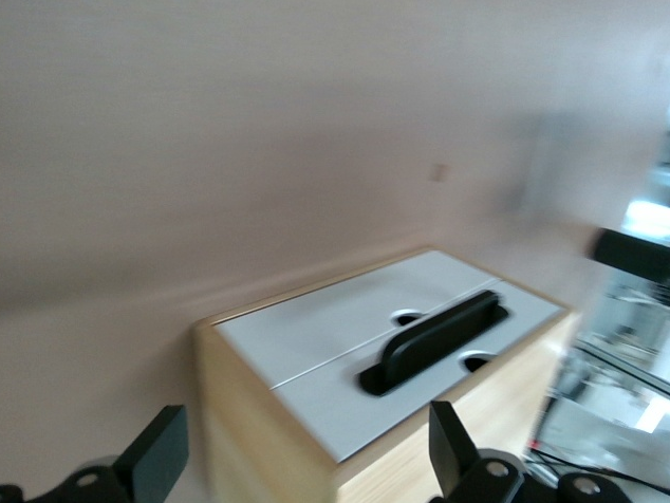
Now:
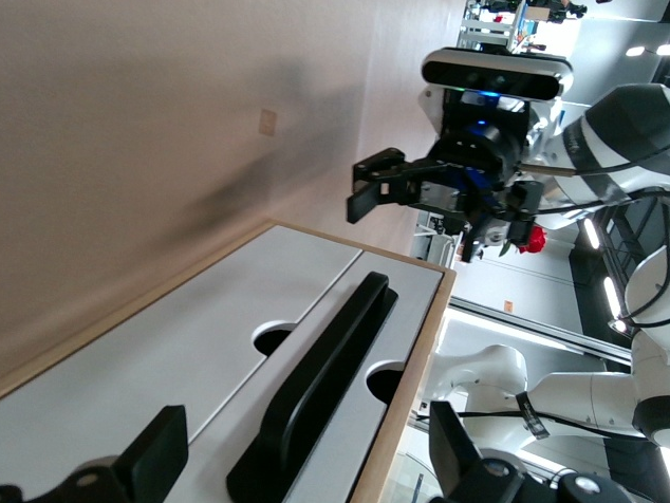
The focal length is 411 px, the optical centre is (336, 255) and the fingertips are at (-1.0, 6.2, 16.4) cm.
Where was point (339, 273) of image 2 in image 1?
[470, 289]
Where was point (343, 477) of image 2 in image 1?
[423, 397]
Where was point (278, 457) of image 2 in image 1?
[384, 371]
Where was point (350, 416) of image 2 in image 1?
[439, 372]
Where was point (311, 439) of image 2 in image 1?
[409, 373]
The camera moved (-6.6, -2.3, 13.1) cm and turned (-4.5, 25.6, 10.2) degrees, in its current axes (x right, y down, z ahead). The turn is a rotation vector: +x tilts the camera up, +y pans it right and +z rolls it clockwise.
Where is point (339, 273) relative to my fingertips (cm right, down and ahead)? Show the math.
In image 1: (470, 289)
Lens distortion: small
Corrected for the turn = (470, 289) rotated by (4.5, -25.6, -10.2) degrees = (283, 248)
Shift in x = 283 - 339 = -56 px
Pixels from centre = 283 - 336 = -53 px
Depth = (focal length * move right - pixels from centre * move ahead) / shift = (411 * (-6.6) - (-53) * 13.1) / (-56) = (-2712.6 - (-694.3)) / (-56) = -2018.3 / (-56) = 36.0 cm
Right of the camera = (x - centre x) * depth / focal length = (339 - 336) * 36.0 / 411 = 0.3 cm
Down from the camera = (y - centre y) * depth / focal length = (273 - 255) * 36.0 / 411 = 1.6 cm
Offset = (right, down, depth) - fingertips = (0.3, 1.6, 36.0) - (-1.0, 6.2, 16.4) = (1.3, -4.6, 19.6) cm
Is that point where the fingertips would close? no
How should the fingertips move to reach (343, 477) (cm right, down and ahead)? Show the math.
In image 1: (423, 397)
Lens distortion: small
Corrected for the turn = (423, 397) rotated by (4.5, -25.6, -10.2) degrees = (258, 360)
Shift in y = 360 - 477 = -117 px
Pixels from centre = 360 - 255 = 105 px
Depth = (focal length * move down - pixels from centre * move ahead) / shift = (411 * (-2.3) - 105 * 13.1) / (-117) = (-945.3 - 1375.5) / (-117) = -2320.8 / (-117) = 19.8 cm
Right of the camera = (x - centre x) * depth / focal length = (343 - 336) * 19.8 / 411 = 0.3 cm
Down from the camera = (y - centre y) * depth / focal length = (477 - 255) * 19.8 / 411 = 10.7 cm
Offset = (right, down, depth) - fingertips = (0.3, 10.7, 19.8) - (-1.0, 6.2, 16.4) = (1.3, 4.5, 3.4) cm
Is that point where the fingertips would close? no
